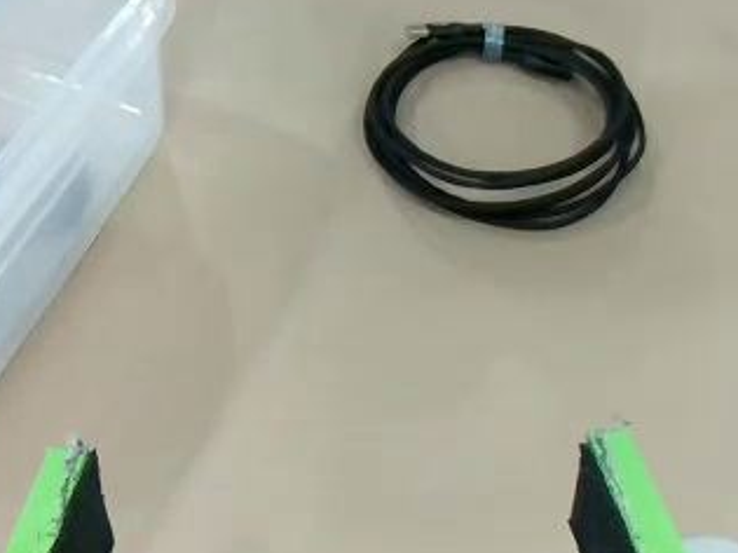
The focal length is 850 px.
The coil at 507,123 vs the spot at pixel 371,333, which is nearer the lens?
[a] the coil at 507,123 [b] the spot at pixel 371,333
b

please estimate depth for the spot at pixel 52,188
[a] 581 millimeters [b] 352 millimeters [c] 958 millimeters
b

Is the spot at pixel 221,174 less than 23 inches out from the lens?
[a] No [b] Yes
b

